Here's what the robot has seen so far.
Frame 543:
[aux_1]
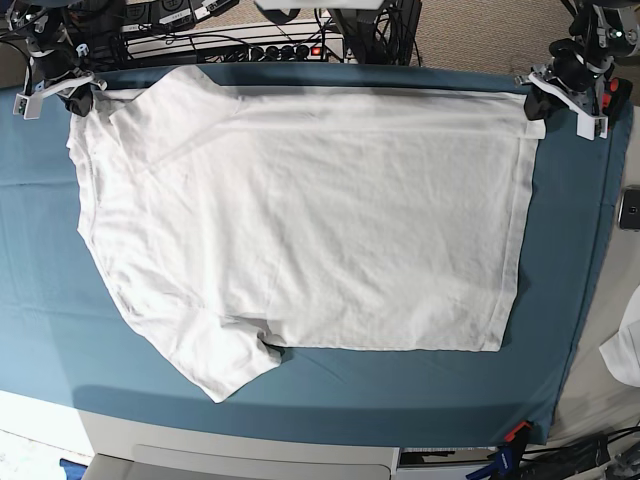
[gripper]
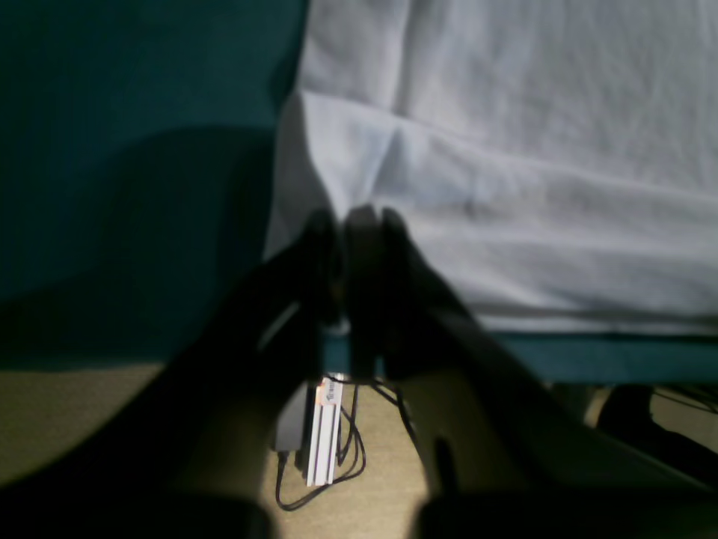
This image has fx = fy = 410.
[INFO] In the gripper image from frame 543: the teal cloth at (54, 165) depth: 11.1 cm
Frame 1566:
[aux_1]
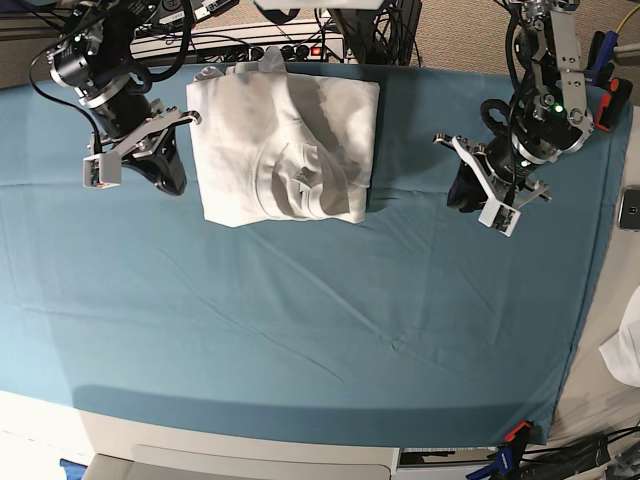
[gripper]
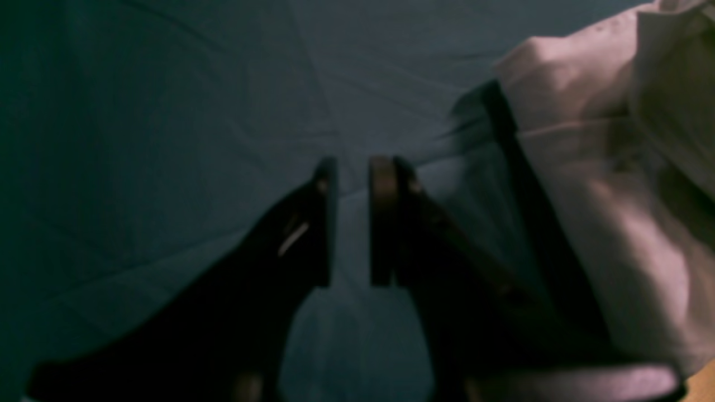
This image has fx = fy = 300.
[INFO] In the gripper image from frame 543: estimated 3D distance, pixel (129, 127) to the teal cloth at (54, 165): 2.2 cm
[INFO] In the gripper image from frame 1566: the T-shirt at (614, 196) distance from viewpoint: 14.9 cm
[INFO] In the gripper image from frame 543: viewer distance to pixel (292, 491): 93.6 cm
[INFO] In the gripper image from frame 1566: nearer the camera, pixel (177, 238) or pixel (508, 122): Pixel (177, 238)
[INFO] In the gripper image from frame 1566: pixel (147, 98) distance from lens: 18.0 cm
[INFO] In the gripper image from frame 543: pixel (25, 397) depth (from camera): 74.5 cm
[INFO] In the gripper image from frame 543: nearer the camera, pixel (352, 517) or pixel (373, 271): Pixel (373, 271)
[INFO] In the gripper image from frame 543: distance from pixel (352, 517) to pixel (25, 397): 75.6 cm
